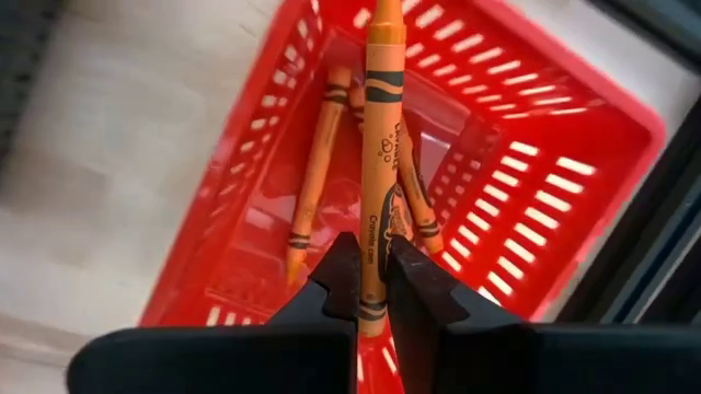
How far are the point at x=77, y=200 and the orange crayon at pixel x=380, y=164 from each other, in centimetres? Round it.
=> Approximately 13 cm
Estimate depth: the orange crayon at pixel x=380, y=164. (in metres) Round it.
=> Approximately 0.09 m
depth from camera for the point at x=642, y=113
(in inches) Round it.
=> Approximately 4 in
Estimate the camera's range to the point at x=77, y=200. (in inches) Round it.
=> Approximately 5 in
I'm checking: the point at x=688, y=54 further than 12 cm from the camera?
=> Yes
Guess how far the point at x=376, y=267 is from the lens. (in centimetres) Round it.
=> Approximately 9 cm
